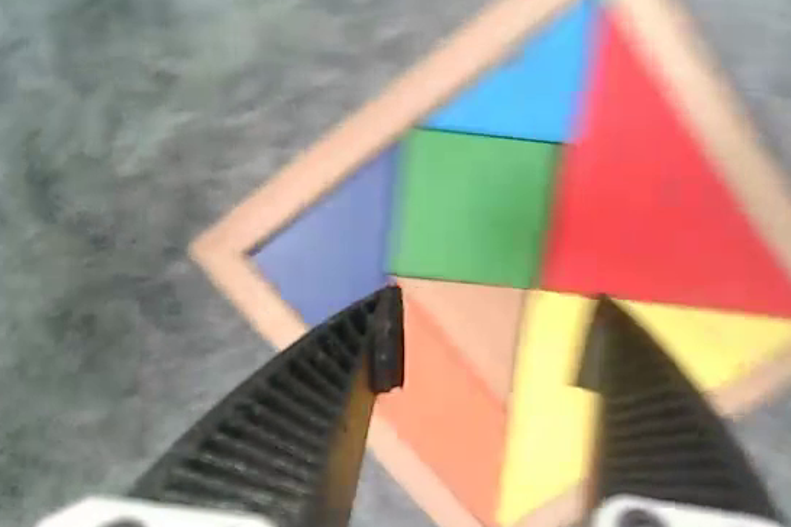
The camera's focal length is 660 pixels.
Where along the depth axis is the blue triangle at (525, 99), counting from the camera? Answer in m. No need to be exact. 0.15m
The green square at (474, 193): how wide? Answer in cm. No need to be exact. 4cm
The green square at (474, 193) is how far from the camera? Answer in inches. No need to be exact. 6in
